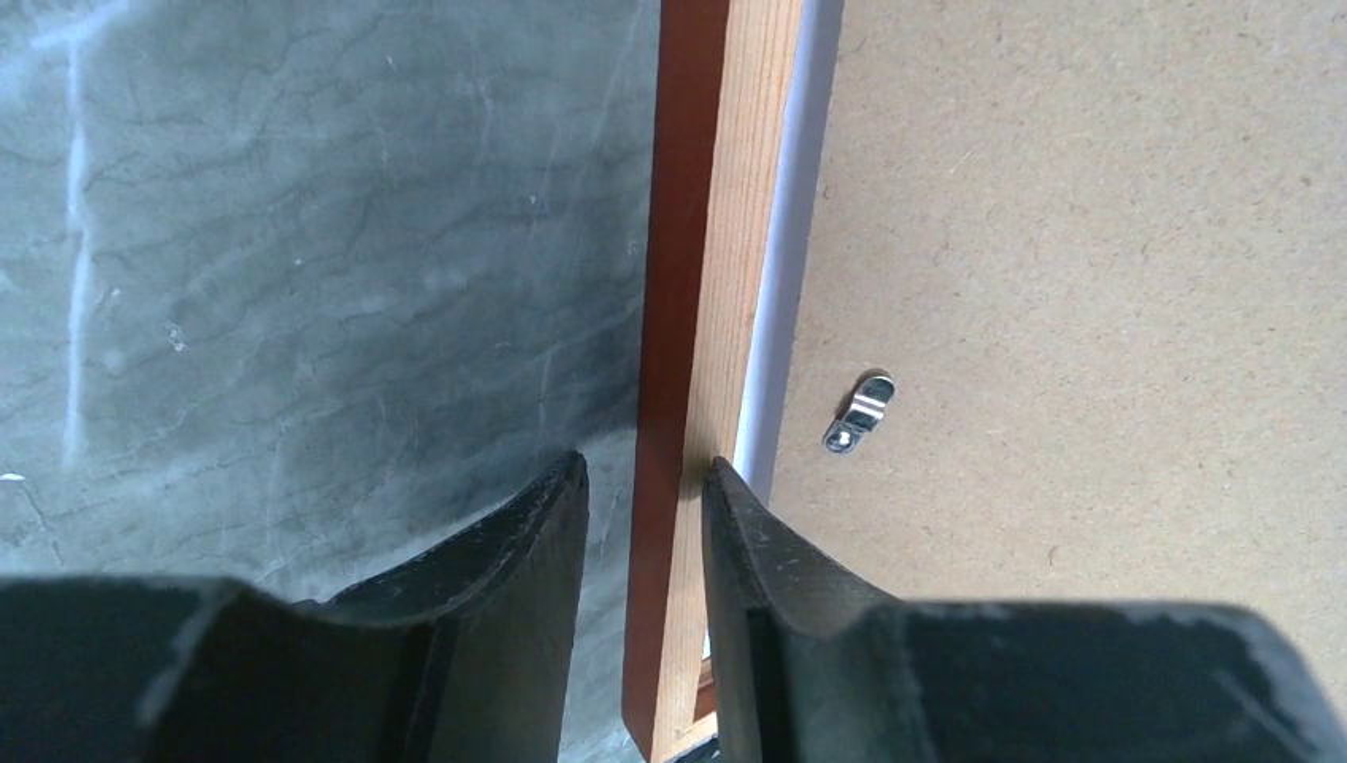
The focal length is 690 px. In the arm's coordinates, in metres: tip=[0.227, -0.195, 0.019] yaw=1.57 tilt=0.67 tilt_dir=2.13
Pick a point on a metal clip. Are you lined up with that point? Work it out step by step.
Metal clip: pixel (872, 396)
Spot straight below the gripper: (616, 438)
Error right in the picture ≈ 0.074 m
Error up in the picture ≈ -0.008 m (measured parallel to the ground, though from here the point appears above the landing spot)
Picture right, in the arm's axes = (cos(yaw), sin(yaw)) = (cos(1.57), sin(1.57)) = (0.001, 1.000)
Picture up, in the arm's axes = (-sin(yaw), cos(yaw)) = (-1.000, 0.001)
Move = error right * picture right + error up * picture up = 0.074 * (0.001, 1.000) + (-0.008) * (-1.000, 0.001) = (0.008, 0.074) m
New position = tip + move = (0.227, -0.195) + (0.008, 0.074) = (0.235, -0.121) m
Length of the move = sqrt(0.008^2 + 0.074^2) = 0.074 m
Lined up (within 0.02 m)? 0.074 >= 0.02, so no
